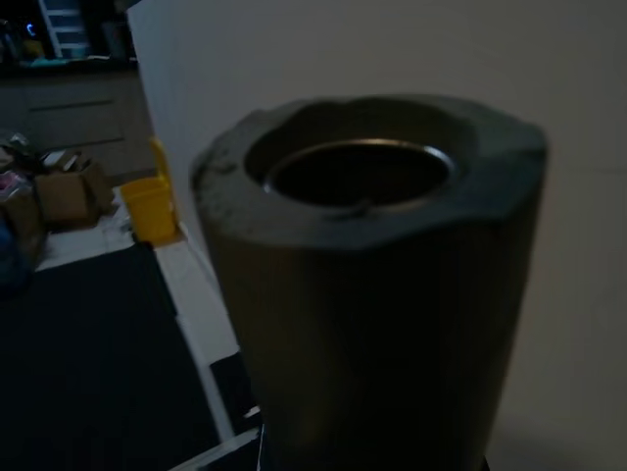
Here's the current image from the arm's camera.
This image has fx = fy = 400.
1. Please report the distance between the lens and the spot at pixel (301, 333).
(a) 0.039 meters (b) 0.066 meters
b
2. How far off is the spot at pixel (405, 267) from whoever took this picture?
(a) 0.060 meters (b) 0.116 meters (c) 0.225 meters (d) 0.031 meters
a
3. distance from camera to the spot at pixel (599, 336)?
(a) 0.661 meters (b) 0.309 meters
b
